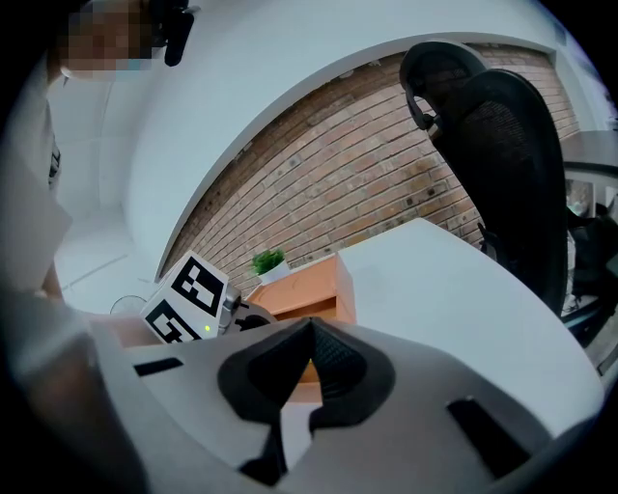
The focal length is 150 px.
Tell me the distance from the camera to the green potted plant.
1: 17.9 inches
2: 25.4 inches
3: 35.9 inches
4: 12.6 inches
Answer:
1
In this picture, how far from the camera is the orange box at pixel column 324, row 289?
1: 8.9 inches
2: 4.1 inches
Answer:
1
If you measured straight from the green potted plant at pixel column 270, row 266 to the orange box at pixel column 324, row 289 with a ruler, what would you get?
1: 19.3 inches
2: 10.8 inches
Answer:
2
